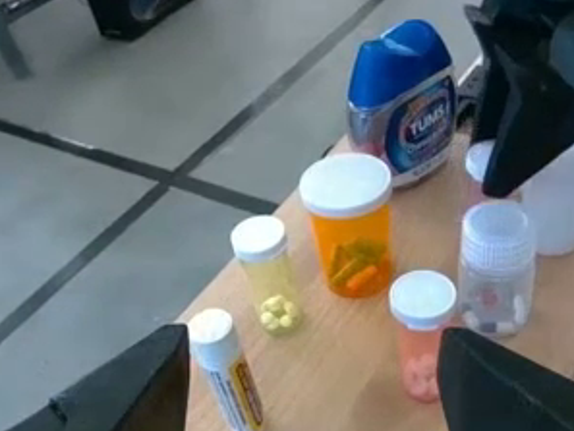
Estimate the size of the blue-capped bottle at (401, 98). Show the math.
Physical size ~ 9.5 cm
Endpoints: (401, 24), (401, 186)
Size in the image = 186 - 24 = 162 px
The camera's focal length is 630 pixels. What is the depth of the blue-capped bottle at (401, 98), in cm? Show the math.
Depth = focal length * physical size / size in the image = 630 * 9.5 / 162 = 36.9 cm
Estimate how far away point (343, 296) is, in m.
0.34
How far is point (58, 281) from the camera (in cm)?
194.4
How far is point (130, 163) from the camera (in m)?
2.36
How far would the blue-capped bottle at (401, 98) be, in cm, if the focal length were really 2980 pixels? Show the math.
Depth = focal length * physical size / size in the image = 2980 * 9.5 / 162 = 174.8 cm
